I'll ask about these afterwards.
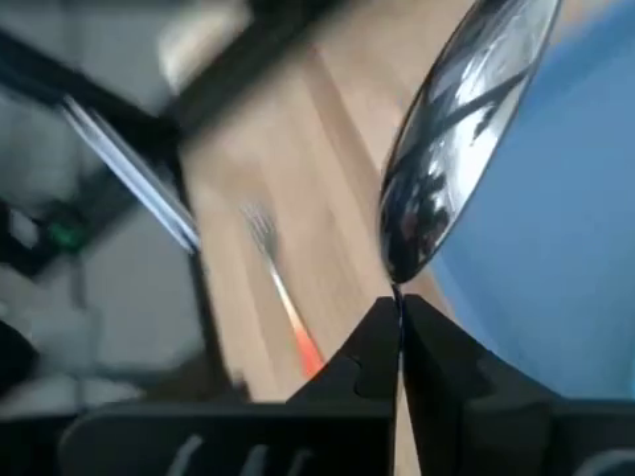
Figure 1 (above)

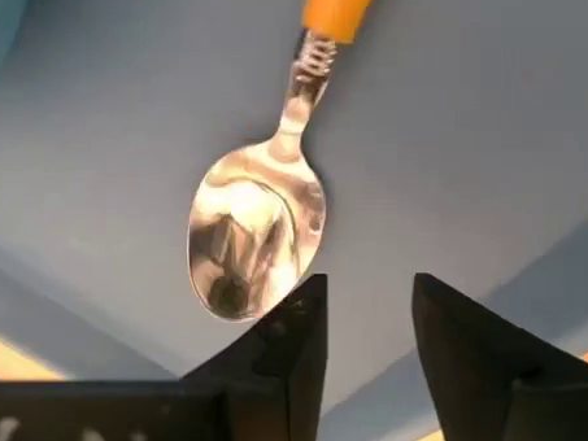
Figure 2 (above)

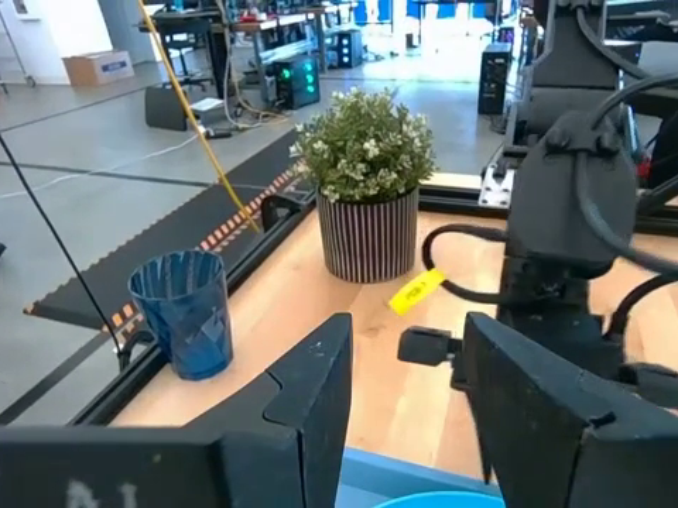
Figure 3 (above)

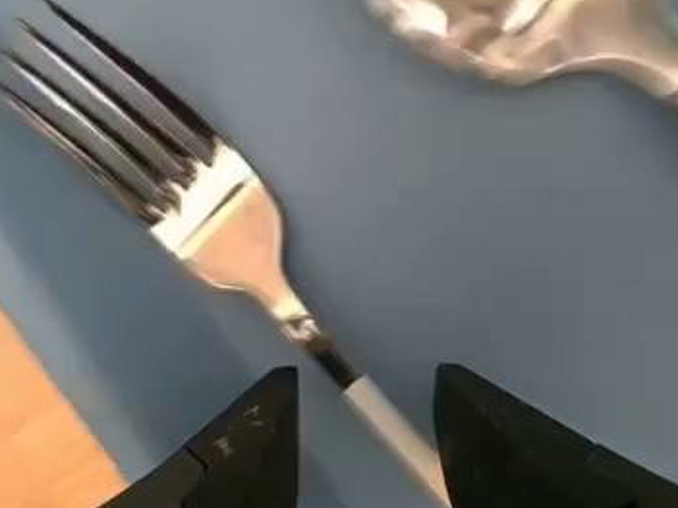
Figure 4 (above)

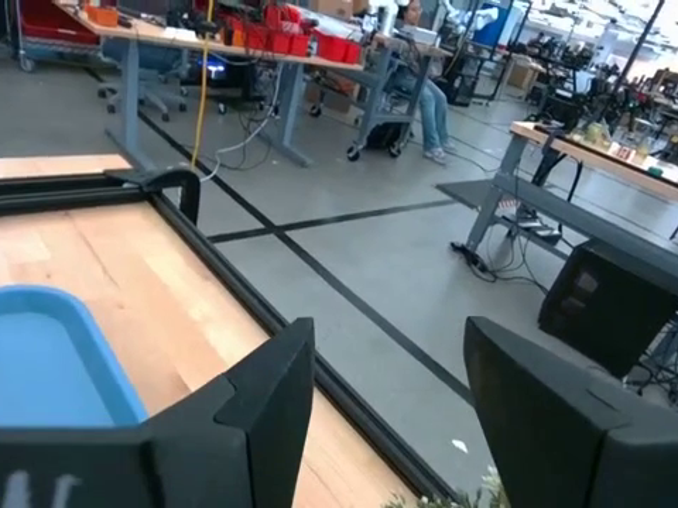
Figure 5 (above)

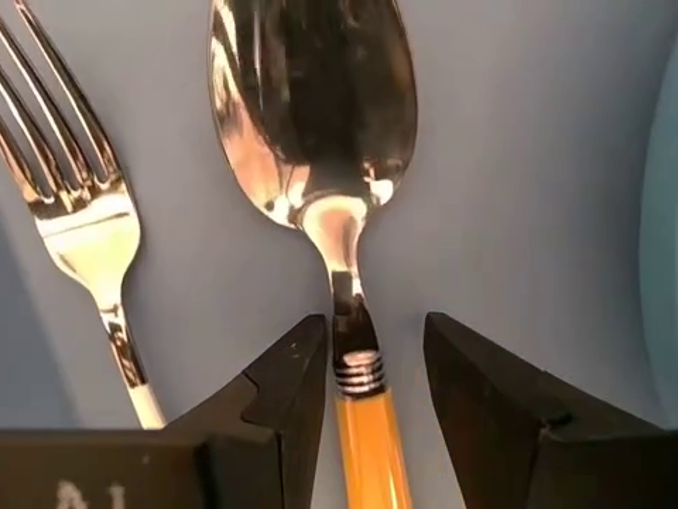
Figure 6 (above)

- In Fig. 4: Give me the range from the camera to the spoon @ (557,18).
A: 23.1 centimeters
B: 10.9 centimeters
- B
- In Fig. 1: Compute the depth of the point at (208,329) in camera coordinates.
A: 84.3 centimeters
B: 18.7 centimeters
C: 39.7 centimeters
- C
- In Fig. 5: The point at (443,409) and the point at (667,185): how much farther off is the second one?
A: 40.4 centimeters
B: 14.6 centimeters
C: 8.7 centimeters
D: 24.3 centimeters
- D
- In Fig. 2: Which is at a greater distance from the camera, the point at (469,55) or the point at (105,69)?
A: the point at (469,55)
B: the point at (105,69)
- B
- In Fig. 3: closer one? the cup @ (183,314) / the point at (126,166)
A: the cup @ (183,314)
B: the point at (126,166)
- A
